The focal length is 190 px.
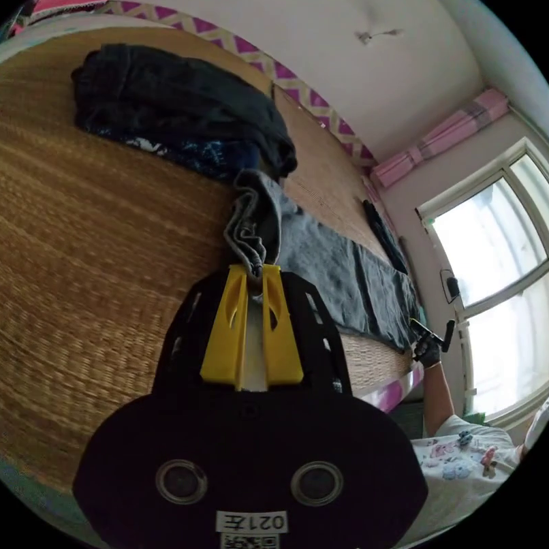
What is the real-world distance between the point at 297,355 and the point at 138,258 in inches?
6.25

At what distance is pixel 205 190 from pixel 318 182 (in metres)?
0.459

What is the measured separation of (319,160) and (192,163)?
0.678 metres

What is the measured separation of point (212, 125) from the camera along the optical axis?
20.5 cm

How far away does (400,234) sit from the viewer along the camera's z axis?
164.8 cm

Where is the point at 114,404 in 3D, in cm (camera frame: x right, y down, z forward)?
(-11.6, 10.1, 9.2)

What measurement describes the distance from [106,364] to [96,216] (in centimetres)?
13.2

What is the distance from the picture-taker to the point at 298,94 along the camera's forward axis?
126.0cm

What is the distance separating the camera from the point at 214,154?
0.735 feet

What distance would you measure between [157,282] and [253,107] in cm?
31.1

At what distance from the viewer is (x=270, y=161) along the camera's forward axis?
327mm

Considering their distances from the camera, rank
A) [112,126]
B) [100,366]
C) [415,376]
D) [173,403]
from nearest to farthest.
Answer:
[173,403]
[100,366]
[112,126]
[415,376]

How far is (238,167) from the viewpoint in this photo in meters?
0.246

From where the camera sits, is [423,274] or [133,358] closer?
[133,358]

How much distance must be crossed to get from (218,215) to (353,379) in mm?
369

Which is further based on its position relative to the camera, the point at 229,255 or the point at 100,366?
the point at 229,255

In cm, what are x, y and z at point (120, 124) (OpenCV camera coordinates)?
(-17.4, -17.1, 13.1)

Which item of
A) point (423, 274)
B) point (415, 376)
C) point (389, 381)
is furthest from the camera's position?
point (423, 274)

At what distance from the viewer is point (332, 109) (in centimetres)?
139.8

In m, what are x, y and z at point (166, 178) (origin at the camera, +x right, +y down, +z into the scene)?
(-0.132, -0.117, 0.194)

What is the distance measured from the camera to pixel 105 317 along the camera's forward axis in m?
0.112

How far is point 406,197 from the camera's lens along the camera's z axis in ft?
5.424

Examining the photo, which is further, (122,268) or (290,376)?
(122,268)
